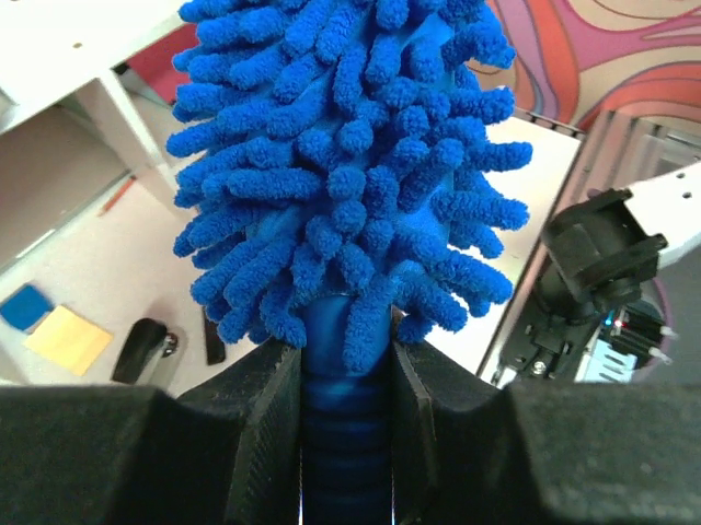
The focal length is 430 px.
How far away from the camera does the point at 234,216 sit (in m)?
0.113

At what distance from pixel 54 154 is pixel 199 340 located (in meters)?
0.362

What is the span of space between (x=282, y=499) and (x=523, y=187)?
1.748 ft

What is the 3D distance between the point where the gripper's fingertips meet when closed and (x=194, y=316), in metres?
0.372

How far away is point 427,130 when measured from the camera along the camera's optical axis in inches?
3.89

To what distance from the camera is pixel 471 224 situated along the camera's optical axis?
0.109 metres

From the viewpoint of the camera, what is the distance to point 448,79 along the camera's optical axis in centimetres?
10.5

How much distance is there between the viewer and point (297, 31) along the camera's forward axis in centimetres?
10.1

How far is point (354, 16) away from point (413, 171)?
4.1cm

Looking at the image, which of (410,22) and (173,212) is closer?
(410,22)

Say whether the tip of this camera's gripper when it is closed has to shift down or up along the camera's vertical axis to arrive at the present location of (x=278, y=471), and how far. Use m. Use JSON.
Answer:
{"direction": "down", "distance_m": 0.019}

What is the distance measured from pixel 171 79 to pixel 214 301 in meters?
0.428

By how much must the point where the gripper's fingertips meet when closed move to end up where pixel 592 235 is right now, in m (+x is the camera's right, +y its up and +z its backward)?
(0.197, 0.039, -0.197)

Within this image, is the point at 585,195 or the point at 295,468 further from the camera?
the point at 585,195

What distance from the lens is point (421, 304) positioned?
0.103 metres

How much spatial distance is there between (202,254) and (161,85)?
40.6 centimetres

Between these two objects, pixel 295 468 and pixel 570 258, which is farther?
pixel 570 258

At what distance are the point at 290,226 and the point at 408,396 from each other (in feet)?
0.166

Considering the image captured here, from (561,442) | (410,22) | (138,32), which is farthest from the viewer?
(138,32)

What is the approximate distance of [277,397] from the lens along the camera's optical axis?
0.248 feet

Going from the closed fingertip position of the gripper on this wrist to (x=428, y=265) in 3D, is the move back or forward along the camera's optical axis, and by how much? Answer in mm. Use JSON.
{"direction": "back", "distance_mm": 48}

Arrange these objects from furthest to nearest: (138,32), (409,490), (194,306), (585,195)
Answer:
1. (585,195)
2. (194,306)
3. (138,32)
4. (409,490)

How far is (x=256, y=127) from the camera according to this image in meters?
0.106

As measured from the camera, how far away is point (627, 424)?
0.032 m

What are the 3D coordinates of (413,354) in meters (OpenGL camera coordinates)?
(0.014, -0.021, -0.099)

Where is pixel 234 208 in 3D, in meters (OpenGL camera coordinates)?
(-0.030, 0.014, -0.113)

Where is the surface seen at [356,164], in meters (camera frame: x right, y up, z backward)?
(0.001, 0.023, -0.103)
